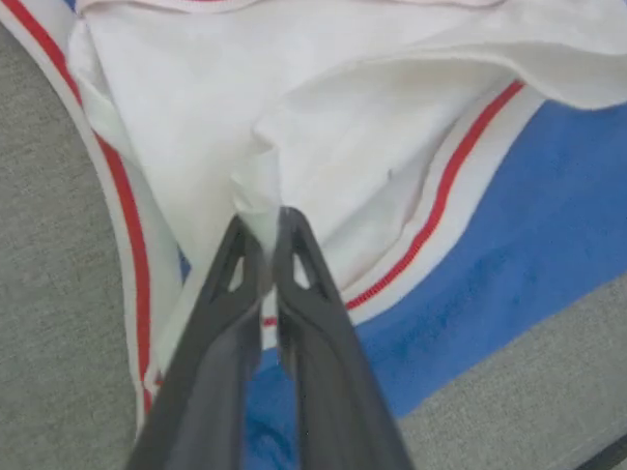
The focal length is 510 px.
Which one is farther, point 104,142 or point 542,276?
point 542,276

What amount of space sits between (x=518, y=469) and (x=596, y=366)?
0.162ft

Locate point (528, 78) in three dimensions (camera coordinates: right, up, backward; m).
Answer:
(0.067, 0.050, -0.165)

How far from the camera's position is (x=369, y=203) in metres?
0.16

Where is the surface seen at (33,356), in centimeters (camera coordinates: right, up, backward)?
(-9.1, -4.0, -15.8)

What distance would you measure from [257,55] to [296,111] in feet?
0.08

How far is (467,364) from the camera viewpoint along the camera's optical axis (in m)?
0.18

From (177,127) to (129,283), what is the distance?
54mm

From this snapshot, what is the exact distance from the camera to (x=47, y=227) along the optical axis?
6.24 inches

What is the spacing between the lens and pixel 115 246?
0.16 m

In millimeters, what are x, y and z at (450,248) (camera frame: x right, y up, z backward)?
(44, -4, -174)

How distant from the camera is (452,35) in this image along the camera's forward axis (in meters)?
0.17

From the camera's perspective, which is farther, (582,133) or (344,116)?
(582,133)

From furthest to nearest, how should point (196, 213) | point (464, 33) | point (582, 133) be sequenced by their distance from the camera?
point (582, 133) → point (464, 33) → point (196, 213)

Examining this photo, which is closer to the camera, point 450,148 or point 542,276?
point 450,148

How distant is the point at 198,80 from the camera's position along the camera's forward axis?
0.505 ft

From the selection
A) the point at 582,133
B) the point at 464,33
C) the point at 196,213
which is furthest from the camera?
the point at 582,133

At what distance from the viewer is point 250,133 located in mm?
152

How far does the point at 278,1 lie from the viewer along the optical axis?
164 millimetres

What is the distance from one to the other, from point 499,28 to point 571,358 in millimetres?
127

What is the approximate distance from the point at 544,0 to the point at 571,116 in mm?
43

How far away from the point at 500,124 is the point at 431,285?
2.35 inches

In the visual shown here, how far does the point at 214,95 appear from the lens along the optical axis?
0.15m
